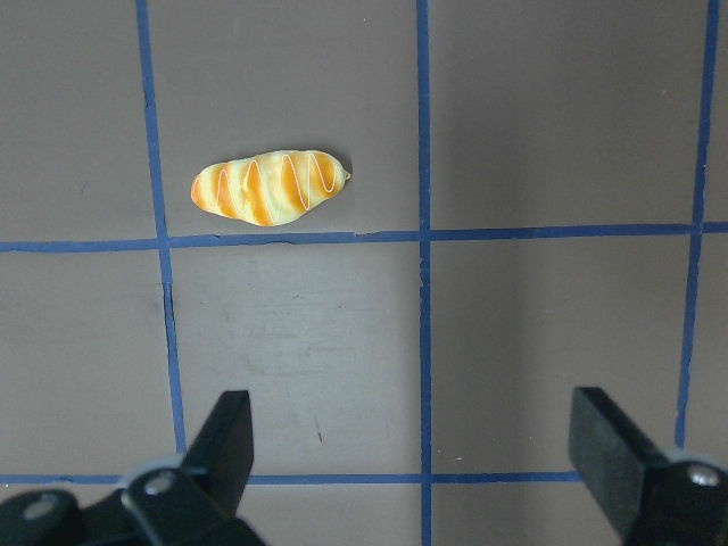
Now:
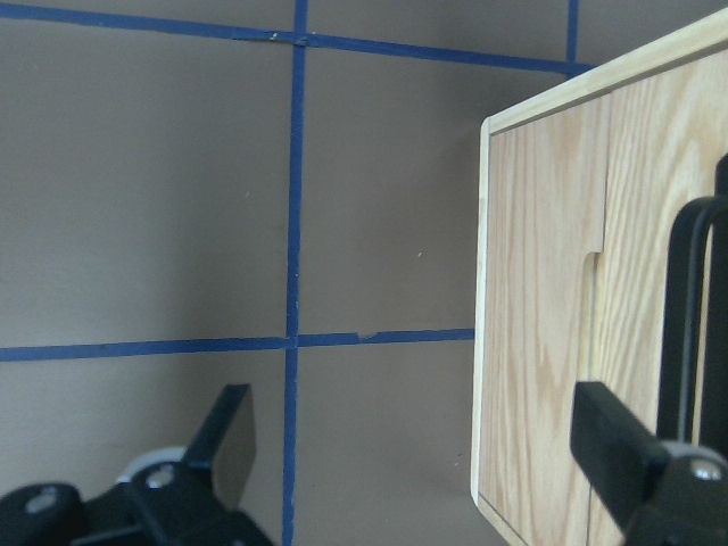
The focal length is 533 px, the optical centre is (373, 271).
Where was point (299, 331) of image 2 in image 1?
[705, 218]
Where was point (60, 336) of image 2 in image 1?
[505, 220]
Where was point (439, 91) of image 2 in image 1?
out of view
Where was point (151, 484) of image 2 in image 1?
on the gripper
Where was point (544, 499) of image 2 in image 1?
out of view
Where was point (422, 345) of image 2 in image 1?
out of view
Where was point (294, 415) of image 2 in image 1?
[692, 295]
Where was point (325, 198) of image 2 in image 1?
out of view
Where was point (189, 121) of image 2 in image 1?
[617, 27]
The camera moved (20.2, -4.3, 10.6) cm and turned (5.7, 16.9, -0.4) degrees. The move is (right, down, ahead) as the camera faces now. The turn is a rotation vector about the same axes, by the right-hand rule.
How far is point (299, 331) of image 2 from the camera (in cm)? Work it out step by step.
Same point in image 1: (705, 218)
Lens distortion: small
Without the rotation = (705, 218) rotated by (-5.7, -16.9, 0.4) degrees = (515, 276)
Disparity in x = 515 − 299 = 216 px
Pixels from centre = 515 − 373 = 142 px
Depth = (focal length × move right − pixels from centre × move ahead) / disparity = (533 × 20.2 − 142 × 10.6) / 216 = (10766.6 − 1505.2) / 216 = 9261.4 / 216 = 42.9 cm
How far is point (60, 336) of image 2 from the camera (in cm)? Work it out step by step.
Same point in image 1: (505, 220)
Lens distortion: small
Without the rotation = (505, 220) rotated by (-5.7, -16.9, 0.4) degrees = (345, 275)
Disparity in x = 345 − 60 = 285 px
Pixels from centre = 345 − 373 = -28 px
Depth = (focal length × move right − pixels from centre × move ahead) / disparity = (533 × 20.2 − (-28) × 10.6) / 285 = (10766.6 − (-296.8)) / 285 = 11063.4 / 285 = 38.8 cm
